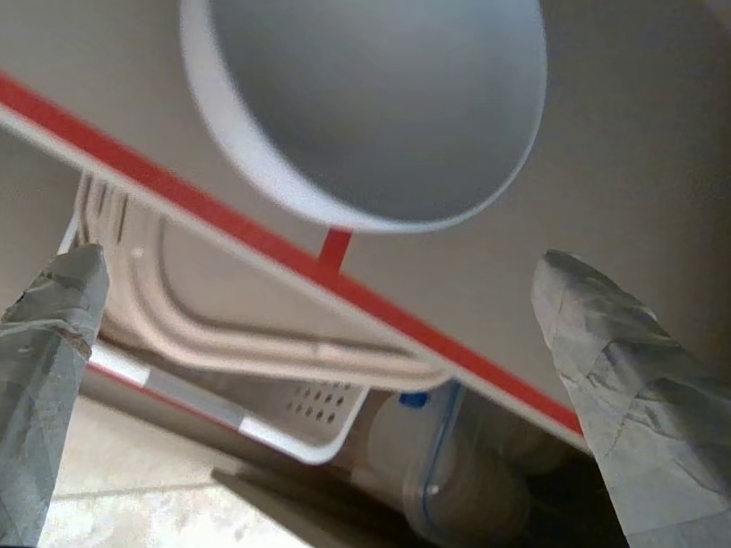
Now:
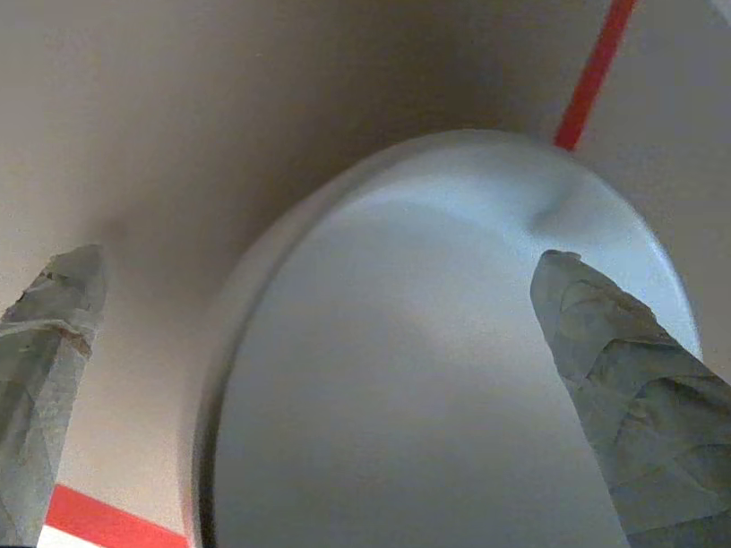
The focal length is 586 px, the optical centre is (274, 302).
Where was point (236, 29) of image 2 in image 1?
out of view
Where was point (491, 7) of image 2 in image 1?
out of view
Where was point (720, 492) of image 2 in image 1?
on the gripper
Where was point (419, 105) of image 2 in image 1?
out of view
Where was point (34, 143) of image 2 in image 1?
out of view
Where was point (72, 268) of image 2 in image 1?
on the gripper
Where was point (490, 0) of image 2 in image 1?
out of view
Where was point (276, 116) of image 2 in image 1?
out of view
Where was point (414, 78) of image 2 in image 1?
out of view
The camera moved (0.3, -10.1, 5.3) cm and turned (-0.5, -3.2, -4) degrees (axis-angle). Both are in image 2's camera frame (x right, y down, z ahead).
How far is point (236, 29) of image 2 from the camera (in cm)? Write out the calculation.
Same point in image 1: out of view, so can't triangulate
Depth by eye ~ 14.0 cm
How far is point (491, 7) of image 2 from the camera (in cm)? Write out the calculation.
Same point in image 1: out of view, so can't triangulate
Depth by eye ~ 17.1 cm
